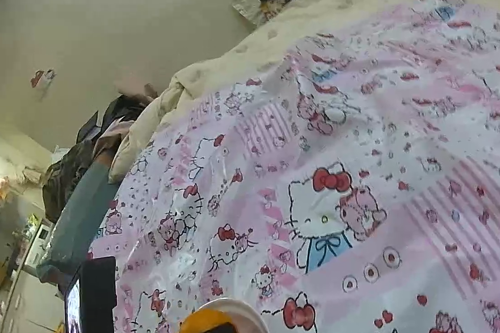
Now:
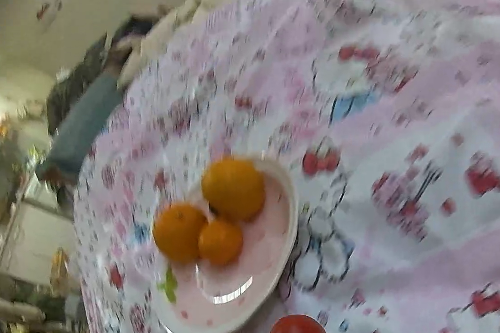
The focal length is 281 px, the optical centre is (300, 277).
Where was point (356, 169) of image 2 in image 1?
[329, 330]
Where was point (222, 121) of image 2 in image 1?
[208, 251]
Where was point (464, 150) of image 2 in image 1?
[428, 310]
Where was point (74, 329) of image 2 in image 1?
out of view
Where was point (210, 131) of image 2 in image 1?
[198, 259]
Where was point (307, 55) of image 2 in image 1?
[284, 175]
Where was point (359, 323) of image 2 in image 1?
out of view
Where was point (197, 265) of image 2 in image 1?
out of view
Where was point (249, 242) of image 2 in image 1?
out of view
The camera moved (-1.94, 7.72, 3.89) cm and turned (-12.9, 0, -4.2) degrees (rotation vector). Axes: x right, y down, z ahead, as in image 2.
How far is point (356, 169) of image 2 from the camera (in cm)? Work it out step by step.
Match in image 1: (329, 330)
Lens distortion: too large to triangulate
Estimated depth ≈ 20.5 cm
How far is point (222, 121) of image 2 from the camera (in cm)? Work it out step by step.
Match in image 1: (208, 251)
Lens distortion: too large to triangulate
Estimated depth ≈ 31.3 cm
